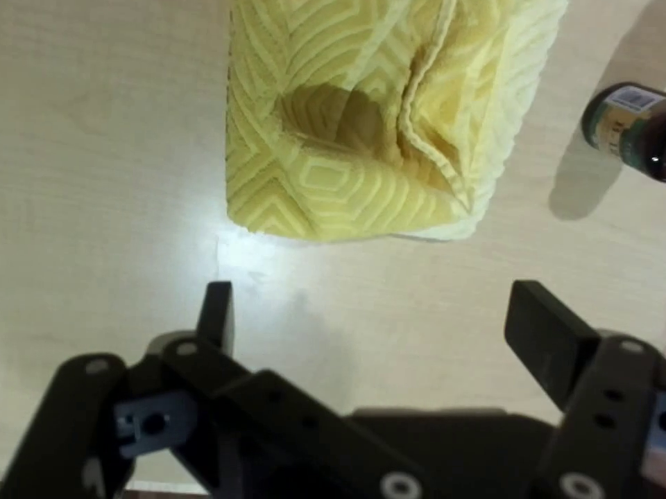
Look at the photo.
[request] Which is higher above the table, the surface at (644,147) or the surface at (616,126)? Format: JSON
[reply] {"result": "surface at (644,147)"}
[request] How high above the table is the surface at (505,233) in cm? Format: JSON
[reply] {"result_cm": 0.0}
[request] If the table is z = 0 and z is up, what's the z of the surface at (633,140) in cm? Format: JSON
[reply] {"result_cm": 5.1}
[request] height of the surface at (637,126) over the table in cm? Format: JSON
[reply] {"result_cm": 4.8}
